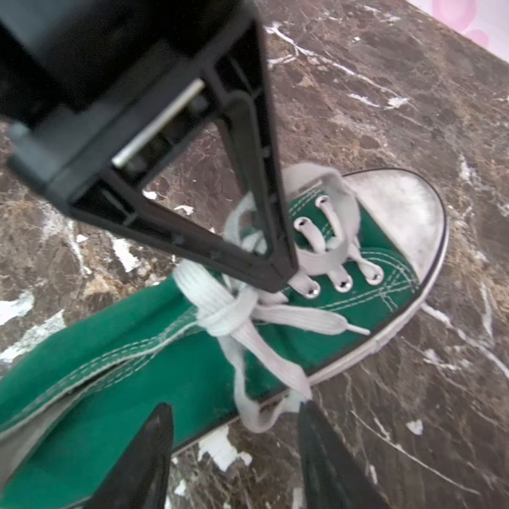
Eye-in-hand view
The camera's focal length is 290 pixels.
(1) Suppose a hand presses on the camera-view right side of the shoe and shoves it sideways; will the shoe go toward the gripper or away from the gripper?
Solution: Away from the gripper
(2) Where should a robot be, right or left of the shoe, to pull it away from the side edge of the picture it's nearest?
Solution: Right
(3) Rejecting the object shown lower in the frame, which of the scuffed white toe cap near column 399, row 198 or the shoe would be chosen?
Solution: The scuffed white toe cap
